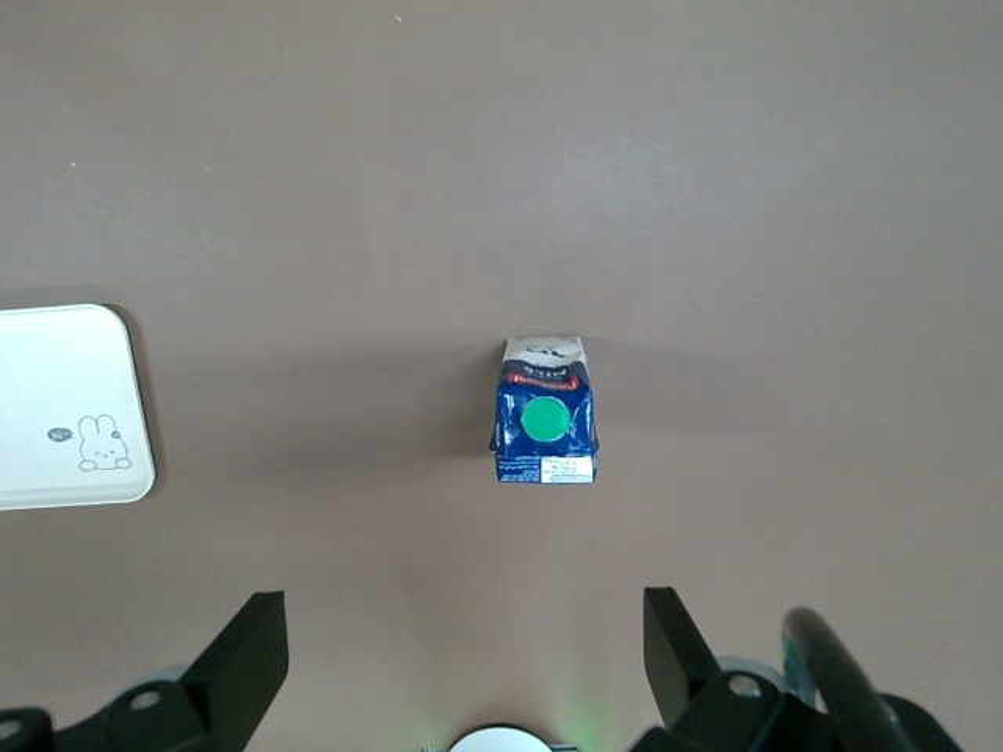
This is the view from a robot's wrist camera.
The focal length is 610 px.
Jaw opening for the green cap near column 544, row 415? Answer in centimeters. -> 3.5 centimeters
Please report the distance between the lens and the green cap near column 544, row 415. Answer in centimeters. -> 43.5 centimeters
